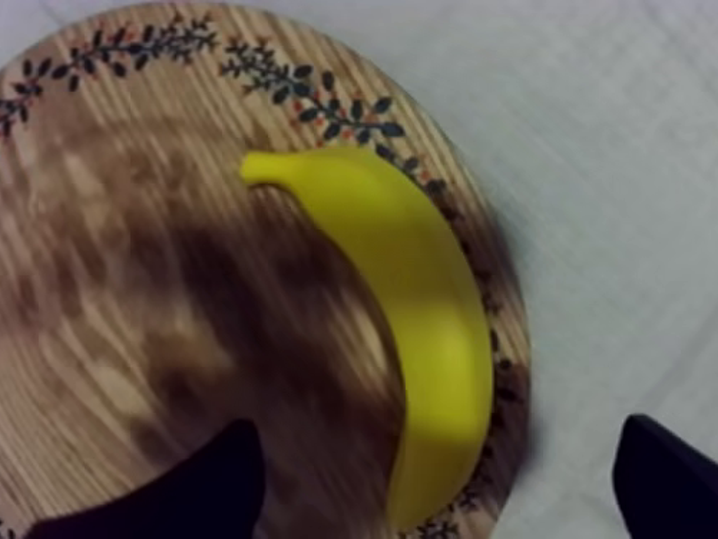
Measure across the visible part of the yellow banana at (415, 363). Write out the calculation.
True size: about 14.3 cm
Edges: (323, 147), (467, 484)
Apparent size = sqrt((467 - 323)^2 + (484 - 147)^2) = 366 px
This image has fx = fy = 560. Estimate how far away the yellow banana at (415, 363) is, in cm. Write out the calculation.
Depth = focal length * true size / apparent size = 560 * 14.3 / 366 = 21.9 cm
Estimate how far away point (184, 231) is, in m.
0.216
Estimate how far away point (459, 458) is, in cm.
20.6
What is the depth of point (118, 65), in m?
0.206
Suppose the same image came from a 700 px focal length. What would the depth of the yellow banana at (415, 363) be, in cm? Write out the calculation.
Depth = focal length * true size / apparent size = 700 * 14.3 / 366 = 27.3 cm
